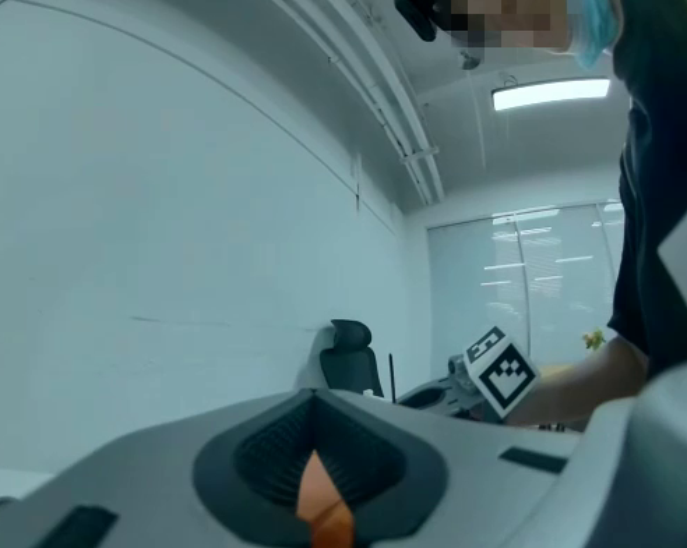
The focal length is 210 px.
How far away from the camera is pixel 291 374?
91.0 cm

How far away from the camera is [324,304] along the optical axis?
118.8 centimetres

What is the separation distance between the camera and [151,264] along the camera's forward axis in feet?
1.581

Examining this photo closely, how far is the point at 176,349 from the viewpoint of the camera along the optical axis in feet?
1.678

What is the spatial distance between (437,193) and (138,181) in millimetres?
2866

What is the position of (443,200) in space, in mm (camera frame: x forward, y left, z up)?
(2690, -1350, 997)

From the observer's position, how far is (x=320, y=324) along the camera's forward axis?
1.142 metres

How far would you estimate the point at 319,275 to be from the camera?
1178 millimetres

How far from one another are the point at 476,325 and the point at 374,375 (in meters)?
1.643

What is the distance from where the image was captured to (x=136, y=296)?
0.432 metres

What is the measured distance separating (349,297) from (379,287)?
1.700 ft

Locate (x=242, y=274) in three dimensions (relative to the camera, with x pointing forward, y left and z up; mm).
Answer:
(767, 396, 3)

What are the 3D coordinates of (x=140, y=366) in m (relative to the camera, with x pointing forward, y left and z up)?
(0.406, 0.576, -0.261)

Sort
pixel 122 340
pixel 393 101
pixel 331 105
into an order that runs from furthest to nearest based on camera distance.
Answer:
pixel 331 105, pixel 393 101, pixel 122 340

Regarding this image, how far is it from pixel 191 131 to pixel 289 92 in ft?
2.936

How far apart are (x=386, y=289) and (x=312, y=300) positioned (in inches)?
41.90

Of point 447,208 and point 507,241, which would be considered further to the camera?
point 447,208

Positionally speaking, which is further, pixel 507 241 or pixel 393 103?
pixel 507 241

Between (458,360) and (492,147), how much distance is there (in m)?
3.473

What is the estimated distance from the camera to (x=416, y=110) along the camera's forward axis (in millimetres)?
1795

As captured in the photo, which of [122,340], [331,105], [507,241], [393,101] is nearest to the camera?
[122,340]

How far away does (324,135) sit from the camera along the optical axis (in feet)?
4.747
